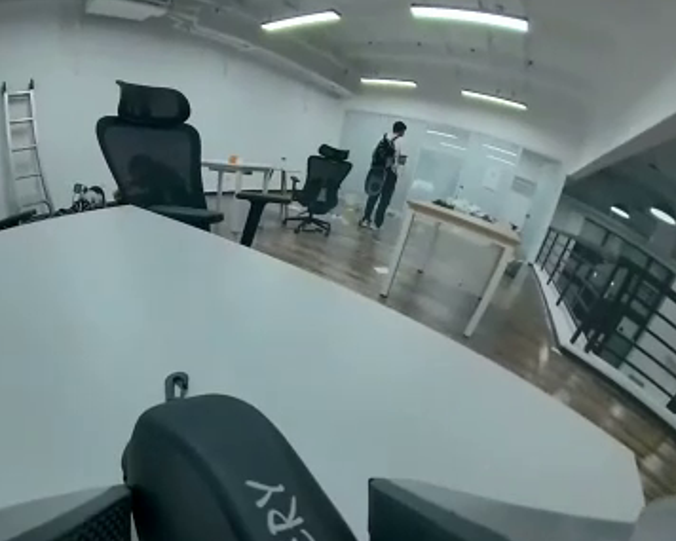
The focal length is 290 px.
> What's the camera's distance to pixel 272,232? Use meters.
approximately 3.67 m
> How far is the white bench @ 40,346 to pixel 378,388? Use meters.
approximately 0.30 m
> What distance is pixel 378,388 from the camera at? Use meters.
approximately 0.23 m
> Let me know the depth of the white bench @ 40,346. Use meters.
approximately 0.15 m
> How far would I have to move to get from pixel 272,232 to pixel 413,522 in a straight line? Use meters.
approximately 3.76 m
